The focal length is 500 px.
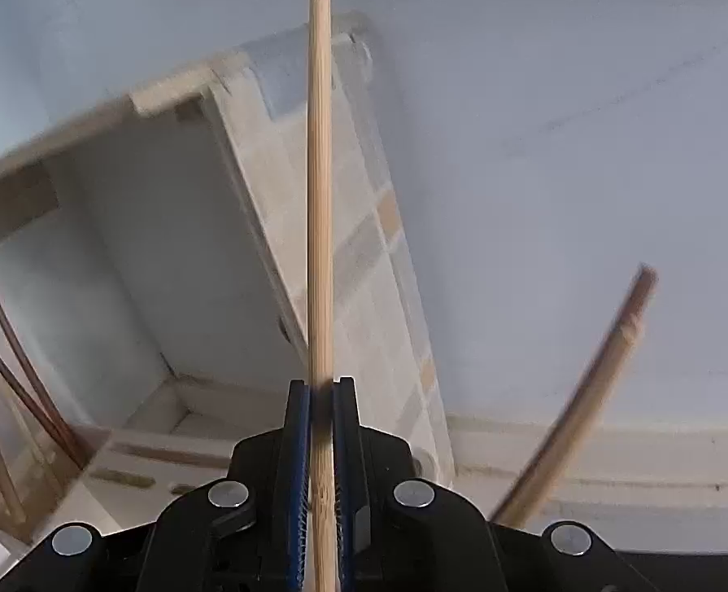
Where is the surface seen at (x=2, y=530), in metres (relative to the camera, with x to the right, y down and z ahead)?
(-0.167, 0.112, 0.168)

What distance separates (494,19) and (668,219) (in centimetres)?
13.0

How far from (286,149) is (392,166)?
4.13 inches

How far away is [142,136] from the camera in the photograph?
1.026ft

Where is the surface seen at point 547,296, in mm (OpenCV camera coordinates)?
(105, 0, 269)

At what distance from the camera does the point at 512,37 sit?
0.649ft

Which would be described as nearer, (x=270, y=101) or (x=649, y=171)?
(x=270, y=101)

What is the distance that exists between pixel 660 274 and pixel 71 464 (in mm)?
334

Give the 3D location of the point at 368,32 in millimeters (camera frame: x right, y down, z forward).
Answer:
(4, -129, 220)

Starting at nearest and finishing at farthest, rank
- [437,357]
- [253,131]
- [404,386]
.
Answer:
[253,131] < [404,386] < [437,357]

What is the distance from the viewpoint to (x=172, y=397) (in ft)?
1.556

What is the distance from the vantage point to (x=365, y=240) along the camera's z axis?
218 mm

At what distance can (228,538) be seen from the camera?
0.073 meters

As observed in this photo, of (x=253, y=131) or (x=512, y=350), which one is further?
(x=512, y=350)

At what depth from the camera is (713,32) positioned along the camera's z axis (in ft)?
0.517

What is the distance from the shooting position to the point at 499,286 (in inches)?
10.93

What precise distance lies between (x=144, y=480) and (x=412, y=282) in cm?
16.8

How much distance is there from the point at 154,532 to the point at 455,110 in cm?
22.1

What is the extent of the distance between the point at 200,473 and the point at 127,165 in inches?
9.92

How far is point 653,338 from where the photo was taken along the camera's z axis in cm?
25.7

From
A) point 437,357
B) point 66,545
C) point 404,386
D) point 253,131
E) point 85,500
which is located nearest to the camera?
point 66,545

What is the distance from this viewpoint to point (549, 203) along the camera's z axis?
0.239 m

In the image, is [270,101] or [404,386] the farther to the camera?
[404,386]
